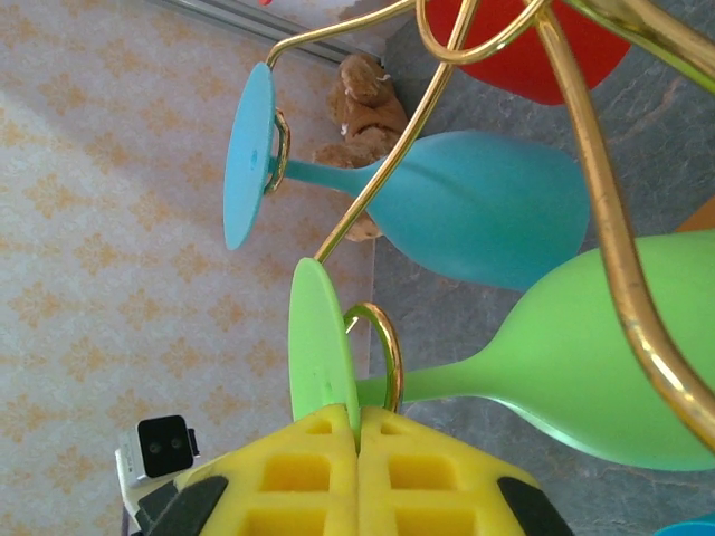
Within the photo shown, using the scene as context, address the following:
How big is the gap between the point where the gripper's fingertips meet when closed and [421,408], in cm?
53.2

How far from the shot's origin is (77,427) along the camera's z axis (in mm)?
574

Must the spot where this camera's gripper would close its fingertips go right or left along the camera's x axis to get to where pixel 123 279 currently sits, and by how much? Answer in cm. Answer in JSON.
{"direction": "left", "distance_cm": 33.6}

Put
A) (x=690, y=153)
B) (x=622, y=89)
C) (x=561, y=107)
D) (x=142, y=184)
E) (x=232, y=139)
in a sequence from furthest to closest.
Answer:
(x=142, y=184), (x=561, y=107), (x=622, y=89), (x=690, y=153), (x=232, y=139)

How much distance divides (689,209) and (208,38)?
69.1 cm

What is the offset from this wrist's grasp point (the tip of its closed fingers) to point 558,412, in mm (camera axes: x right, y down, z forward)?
(55, 7, 29)

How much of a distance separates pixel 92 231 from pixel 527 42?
0.596m

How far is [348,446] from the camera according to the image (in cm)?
7.3

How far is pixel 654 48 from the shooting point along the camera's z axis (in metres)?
0.113

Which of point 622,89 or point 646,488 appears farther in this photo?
point 622,89

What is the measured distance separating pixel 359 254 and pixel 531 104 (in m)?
0.413

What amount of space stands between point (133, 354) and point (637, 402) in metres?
0.644

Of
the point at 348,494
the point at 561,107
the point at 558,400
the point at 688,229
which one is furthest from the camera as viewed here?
the point at 561,107

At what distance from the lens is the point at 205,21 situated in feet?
2.257

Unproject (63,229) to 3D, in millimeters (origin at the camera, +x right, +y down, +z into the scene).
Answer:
(-399, -47, 578)

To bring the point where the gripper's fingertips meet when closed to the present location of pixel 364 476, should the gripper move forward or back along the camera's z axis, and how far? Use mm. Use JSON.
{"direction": "back", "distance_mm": 30}

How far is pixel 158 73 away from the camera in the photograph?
650 mm

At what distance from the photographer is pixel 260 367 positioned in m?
0.705

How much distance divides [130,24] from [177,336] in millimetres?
464

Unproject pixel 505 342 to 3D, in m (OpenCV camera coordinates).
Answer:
(0.044, 0.024, 0.133)

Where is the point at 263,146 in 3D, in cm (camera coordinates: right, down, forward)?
(-3.7, -4.4, 16.5)

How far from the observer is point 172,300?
0.643m

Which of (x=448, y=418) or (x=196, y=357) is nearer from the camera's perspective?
(x=448, y=418)

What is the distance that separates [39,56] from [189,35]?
0.672 feet

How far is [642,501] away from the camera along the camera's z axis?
0.348 metres

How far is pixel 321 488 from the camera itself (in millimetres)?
71

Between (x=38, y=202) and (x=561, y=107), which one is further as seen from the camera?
(x=38, y=202)
